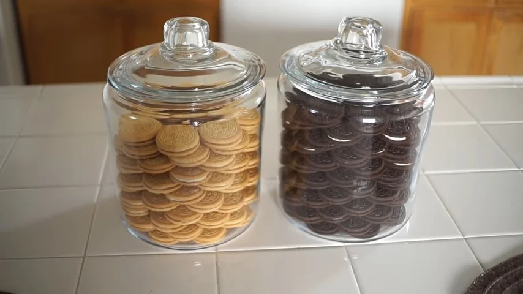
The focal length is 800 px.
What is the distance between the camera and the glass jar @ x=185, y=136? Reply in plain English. 852 mm, roughly.
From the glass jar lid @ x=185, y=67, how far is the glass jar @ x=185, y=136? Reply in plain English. 77 mm or so.
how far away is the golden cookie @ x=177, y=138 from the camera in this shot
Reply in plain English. That's 850 mm.
